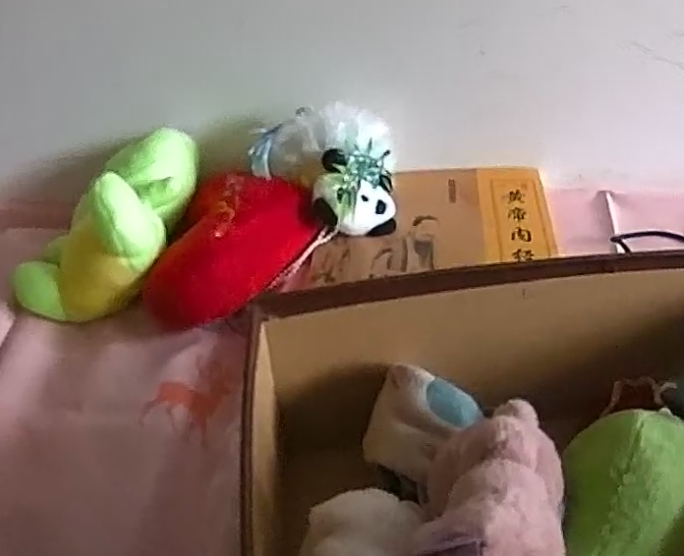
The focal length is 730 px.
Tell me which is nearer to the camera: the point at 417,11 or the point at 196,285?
the point at 196,285

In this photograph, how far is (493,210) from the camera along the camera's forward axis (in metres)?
0.565

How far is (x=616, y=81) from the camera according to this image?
555mm

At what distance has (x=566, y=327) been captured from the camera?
1.192 ft

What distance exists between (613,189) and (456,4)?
0.209m

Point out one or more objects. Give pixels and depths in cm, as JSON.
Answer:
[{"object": "red plush", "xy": [239, 245], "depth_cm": 49.7}, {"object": "green plush", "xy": [632, 505], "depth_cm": 27.5}, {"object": "small panda plush", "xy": [357, 195], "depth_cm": 53.8}, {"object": "pink plush", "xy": [504, 495], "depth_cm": 20.9}, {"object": "lime plush", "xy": [111, 230], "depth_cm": 47.6}, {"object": "cardboard box", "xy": [534, 304], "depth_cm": 35.4}]

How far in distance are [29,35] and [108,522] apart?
0.421 meters

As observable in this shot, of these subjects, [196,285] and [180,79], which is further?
[180,79]

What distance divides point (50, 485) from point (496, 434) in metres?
0.290

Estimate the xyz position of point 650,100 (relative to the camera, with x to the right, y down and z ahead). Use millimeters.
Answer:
(254, -155, 561)

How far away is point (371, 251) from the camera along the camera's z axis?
21.18 inches

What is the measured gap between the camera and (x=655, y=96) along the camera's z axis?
0.558 m

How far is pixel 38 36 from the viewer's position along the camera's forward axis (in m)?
0.570

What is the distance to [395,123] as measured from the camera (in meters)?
0.601

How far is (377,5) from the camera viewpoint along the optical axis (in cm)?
54.4

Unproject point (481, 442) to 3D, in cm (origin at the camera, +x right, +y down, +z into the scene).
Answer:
(4.9, 5.6, 24.8)

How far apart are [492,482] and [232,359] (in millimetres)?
301

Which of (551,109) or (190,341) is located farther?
(551,109)
